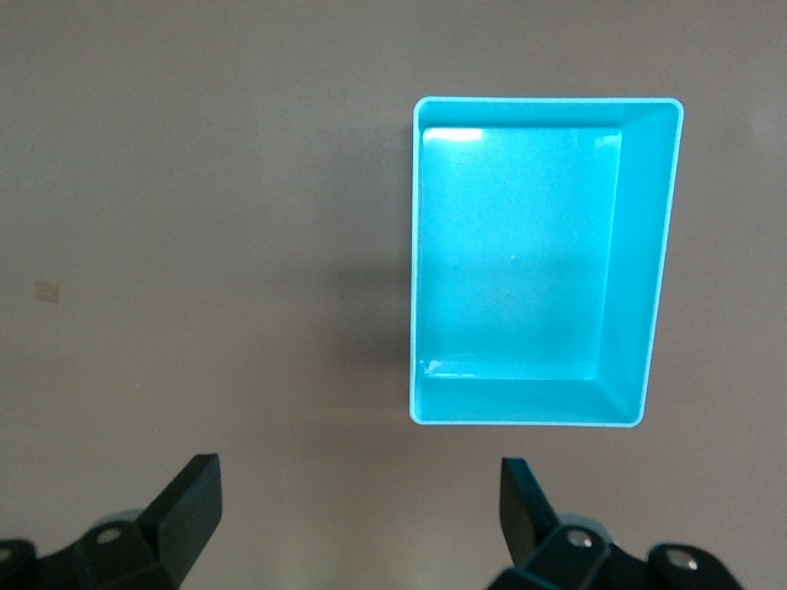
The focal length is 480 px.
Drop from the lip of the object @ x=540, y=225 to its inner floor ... 4.1 inches
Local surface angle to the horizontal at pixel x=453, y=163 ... 1 degree
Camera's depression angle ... 77 degrees
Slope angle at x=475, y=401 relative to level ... 88 degrees
